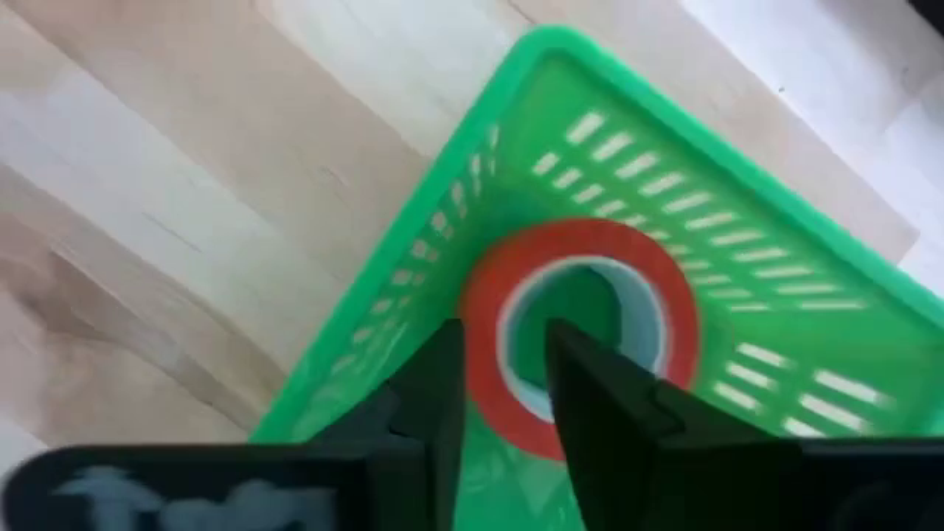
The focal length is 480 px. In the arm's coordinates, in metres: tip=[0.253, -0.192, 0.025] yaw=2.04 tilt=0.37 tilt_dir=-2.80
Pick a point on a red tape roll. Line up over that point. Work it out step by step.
Red tape roll: pixel (558, 241)
Going straight down, the gripper lands at: (511, 340)
Offset right in the picture ≈ 0.011 m
Offset up in the picture ≈ 0.024 m
Picture right, in the arm's axes = (cos(yaw), sin(yaw)) = (cos(2.04), sin(2.04)) = (-0.452, 0.892)
Picture up, in the arm's axes = (-sin(yaw), cos(yaw)) = (-0.892, -0.452)
Move = offset right × picture right + offset up × picture up = 0.011 × (-0.452, 0.892) + 0.024 × (-0.892, -0.452) = (-0.026, -0.001) m
Target = tip + move = (0.253, -0.192) + (-0.026, -0.001) = (0.227, -0.193) m
Distance to move = √((-0.026)² + (-0.001)²) = 0.026 m
Lined up already (within 0.02 m)? 0.026 ≥ 0.02, so no
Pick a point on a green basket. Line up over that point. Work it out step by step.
Green basket: pixel (571, 145)
Going straight down, the gripper lands at: (511, 340)
Offset right in the picture ≈ 0.013 m
Offset up in the picture ≈ 0.046 m
Picture right, in the arm's axes = (cos(yaw), sin(yaw)) = (cos(2.04), sin(2.04)) = (-0.452, 0.892)
Picture up, in the arm's axes = (-sin(yaw), cos(yaw)) = (-0.892, -0.452)
Move = offset right × picture right + offset up × picture up = 0.013 × (-0.452, 0.892) + 0.046 × (-0.892, -0.452) = (-0.047, -0.009) m
Target = tip + move = (0.253, -0.192) + (-0.047, -0.009) = (0.206, -0.201) m
Distance to move = √((-0.047)² + (-0.009)²) = 0.048 m
Lined up already (within 0.02 m)? 0.048 ≥ 0.02, so no
